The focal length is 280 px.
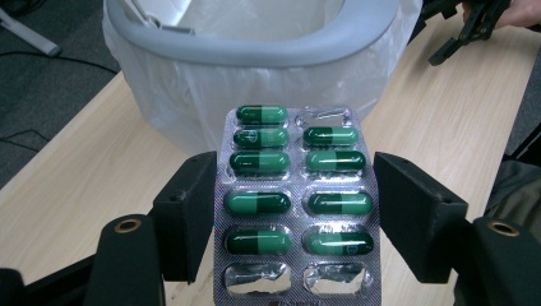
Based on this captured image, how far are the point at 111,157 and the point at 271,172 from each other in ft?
1.351

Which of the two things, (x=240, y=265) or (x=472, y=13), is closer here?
(x=240, y=265)

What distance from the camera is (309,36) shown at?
16.9 centimetres

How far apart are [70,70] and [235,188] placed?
166.5 centimetres

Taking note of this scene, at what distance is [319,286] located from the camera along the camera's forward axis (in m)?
0.079

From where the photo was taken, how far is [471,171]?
383 mm

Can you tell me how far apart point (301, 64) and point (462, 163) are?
0.341 metres

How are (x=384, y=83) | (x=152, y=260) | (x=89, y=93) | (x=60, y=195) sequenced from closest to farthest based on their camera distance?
(x=152, y=260) → (x=384, y=83) → (x=60, y=195) → (x=89, y=93)

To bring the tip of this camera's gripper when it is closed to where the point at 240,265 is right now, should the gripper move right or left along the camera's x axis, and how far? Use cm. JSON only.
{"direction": "left", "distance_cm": 1.8}

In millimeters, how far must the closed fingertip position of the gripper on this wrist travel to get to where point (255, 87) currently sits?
87

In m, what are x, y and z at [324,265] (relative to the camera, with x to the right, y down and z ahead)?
(0.016, 0.033, 0.080)

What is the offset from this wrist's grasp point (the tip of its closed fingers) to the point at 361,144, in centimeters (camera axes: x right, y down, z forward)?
(2.2, -1.0, -1.8)

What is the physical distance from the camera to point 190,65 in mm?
177

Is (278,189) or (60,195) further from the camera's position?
(60,195)

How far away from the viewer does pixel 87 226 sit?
381mm

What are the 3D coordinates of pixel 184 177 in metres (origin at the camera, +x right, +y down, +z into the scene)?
(-0.024, 0.007, 0.078)

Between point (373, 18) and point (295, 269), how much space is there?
0.162 meters

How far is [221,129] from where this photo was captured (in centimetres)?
22.0

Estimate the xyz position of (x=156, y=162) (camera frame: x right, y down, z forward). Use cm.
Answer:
(-17.1, 1.4, 41.3)

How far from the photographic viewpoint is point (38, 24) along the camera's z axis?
59.44 inches

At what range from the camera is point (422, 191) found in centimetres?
7.2

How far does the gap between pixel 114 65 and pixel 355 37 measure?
1495 mm

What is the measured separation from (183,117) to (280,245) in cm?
18.4

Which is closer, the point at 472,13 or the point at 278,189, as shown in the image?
the point at 278,189

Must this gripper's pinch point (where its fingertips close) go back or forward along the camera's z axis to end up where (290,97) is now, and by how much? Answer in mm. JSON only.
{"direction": "forward", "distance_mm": 71}

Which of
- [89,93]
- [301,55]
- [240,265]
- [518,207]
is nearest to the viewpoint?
[240,265]

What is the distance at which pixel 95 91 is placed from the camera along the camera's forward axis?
51.42 inches
